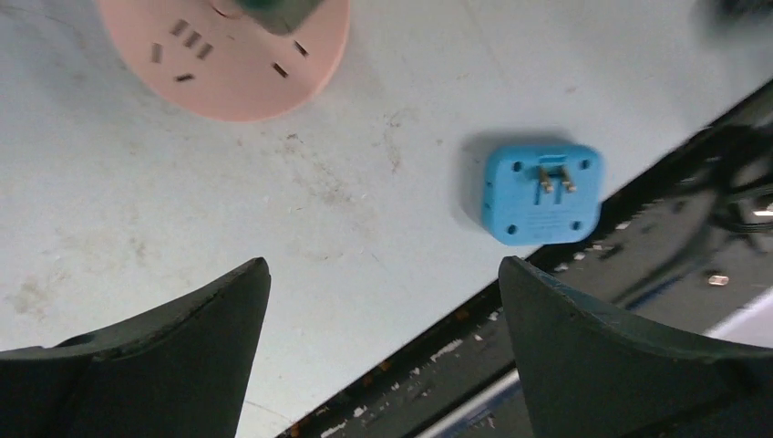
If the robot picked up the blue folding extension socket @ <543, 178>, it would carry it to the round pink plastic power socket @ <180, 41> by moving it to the left in the frame.
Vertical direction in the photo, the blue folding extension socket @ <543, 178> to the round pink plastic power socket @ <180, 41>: up.
